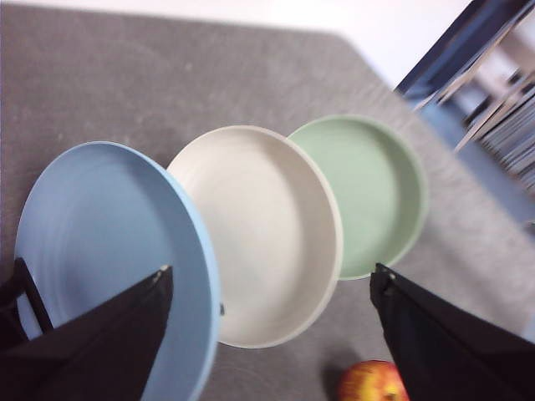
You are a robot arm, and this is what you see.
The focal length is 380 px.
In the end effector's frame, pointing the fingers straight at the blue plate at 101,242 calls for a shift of 134mm to the left and 62mm down.
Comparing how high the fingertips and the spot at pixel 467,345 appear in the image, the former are higher.
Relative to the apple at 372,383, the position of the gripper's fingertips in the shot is higher.
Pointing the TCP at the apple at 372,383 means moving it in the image down.
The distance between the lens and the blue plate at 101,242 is 296mm.
